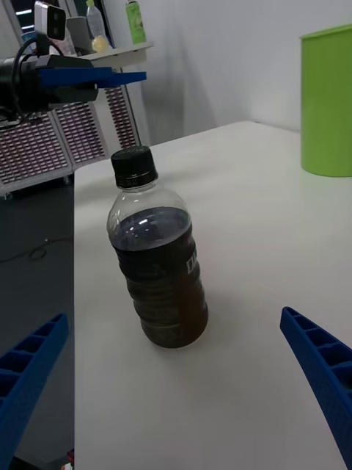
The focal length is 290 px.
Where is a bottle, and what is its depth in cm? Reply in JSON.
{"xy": [150, 233], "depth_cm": 21.0}
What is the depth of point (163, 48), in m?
1.55
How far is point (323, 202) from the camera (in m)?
0.45
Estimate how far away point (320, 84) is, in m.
0.45
